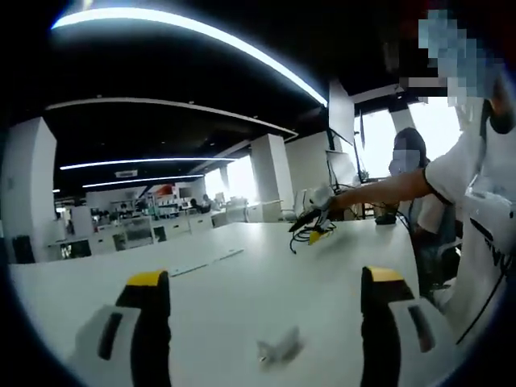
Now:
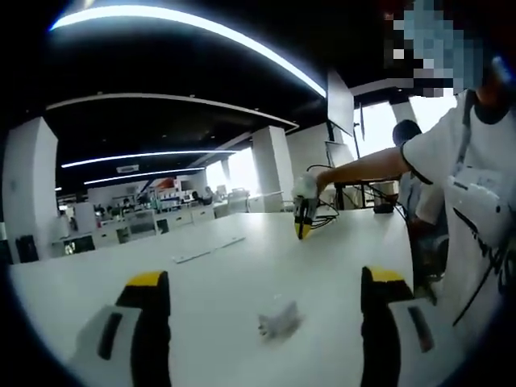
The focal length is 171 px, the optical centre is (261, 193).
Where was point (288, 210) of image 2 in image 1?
[288, 219]
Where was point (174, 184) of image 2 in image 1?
[172, 190]
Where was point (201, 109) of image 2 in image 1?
[201, 116]
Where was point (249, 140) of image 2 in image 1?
[248, 148]
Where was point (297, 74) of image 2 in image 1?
[296, 82]
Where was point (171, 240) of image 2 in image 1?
[168, 249]
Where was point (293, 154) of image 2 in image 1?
[292, 162]
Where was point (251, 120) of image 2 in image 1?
[250, 128]
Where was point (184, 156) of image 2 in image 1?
[182, 163]
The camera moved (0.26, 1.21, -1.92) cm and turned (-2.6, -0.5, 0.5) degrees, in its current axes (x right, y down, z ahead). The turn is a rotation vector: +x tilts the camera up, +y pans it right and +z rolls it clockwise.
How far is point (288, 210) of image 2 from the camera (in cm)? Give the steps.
In image 1: (288, 219)
Lens distortion: small
With the camera's turn undone = (288, 219) rotated by (2.6, 0.5, -0.5) degrees = (290, 211)
Shift in x = 290 - 288 = 2 px, too small to triangulate
Depth by eye ~ 348.6 cm
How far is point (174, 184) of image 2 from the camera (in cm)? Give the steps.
In image 1: (172, 190)
Lens distortion: too large to triangulate
Depth by eye ~ 569.0 cm
